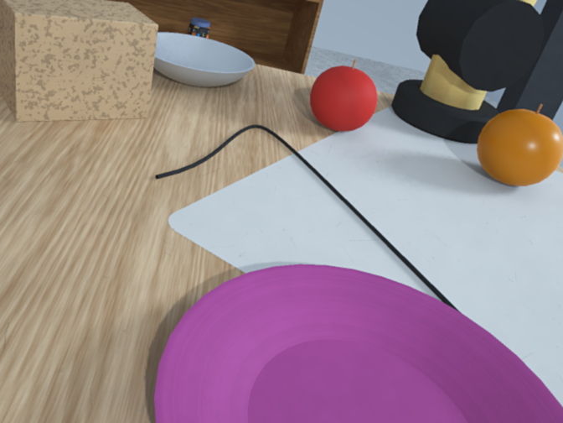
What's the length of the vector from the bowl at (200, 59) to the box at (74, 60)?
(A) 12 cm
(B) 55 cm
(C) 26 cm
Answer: (C)
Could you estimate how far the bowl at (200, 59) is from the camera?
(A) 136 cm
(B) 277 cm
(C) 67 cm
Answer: (C)
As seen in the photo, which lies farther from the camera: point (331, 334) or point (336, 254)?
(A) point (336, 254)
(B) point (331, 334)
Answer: (A)
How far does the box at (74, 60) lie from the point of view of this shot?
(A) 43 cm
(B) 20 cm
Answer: (A)
